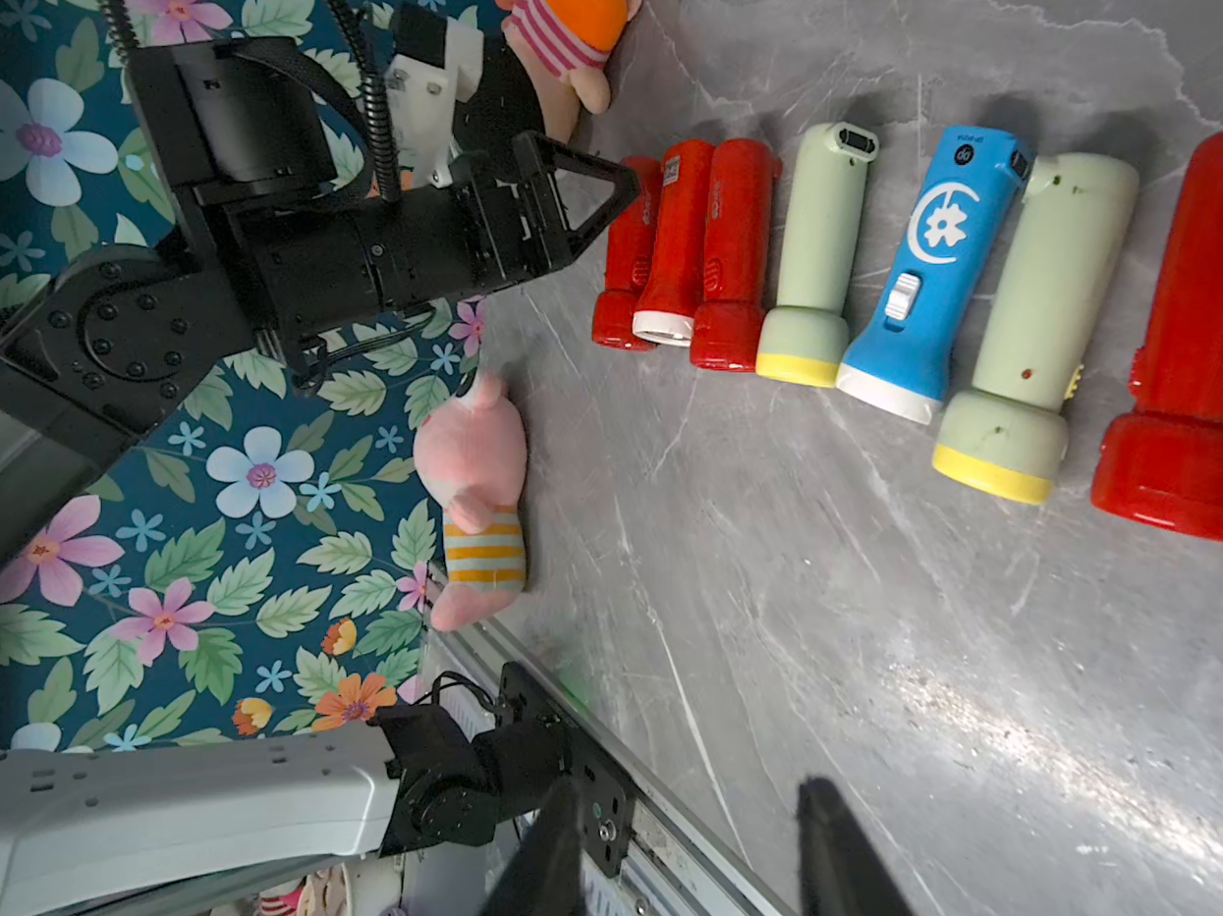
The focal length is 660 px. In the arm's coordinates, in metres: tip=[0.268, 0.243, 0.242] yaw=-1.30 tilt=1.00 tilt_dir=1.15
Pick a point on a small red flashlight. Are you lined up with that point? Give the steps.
Small red flashlight: at (744, 174)
Going straight down, the gripper lands at: (1162, 634)
Offset right in the image ≈ -0.168 m
Offset up in the image ≈ 0.215 m
Image right, in the arm's axes = (cos(yaw), sin(yaw)) = (cos(-1.30), sin(-1.30)) = (0.267, -0.964)
Image up, in the arm's axes = (-sin(yaw), cos(yaw)) = (0.964, 0.267)
Move = offset right * image right + offset up * image up = -0.168 * (0.267, -0.964) + 0.215 * (0.964, 0.267) = (0.162, 0.219) m
New position = tip + move = (0.268, 0.243) + (0.162, 0.219) = (0.430, 0.462) m
Distance to move = sqrt(0.162^2 + 0.219^2) = 0.272 m
Lined up (within 0.02 m)? 0.272 >= 0.02, so no
